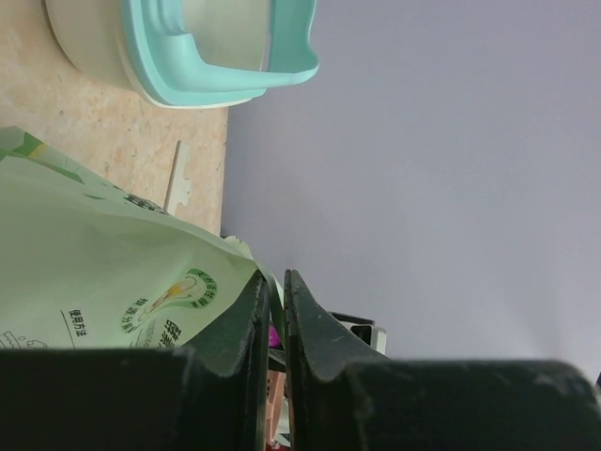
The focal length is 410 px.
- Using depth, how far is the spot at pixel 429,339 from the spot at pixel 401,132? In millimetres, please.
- Estimated: 516 millimetres.
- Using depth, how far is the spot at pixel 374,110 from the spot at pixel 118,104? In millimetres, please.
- Estimated: 576 millimetres.
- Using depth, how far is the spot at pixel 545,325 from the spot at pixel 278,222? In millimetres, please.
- Estimated: 672 millimetres.
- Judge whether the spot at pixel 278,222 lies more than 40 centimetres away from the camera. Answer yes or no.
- Yes
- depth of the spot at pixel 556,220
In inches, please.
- Its depth is about 35.4 inches.
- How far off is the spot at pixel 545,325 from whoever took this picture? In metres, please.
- Looks like 0.976 metres.
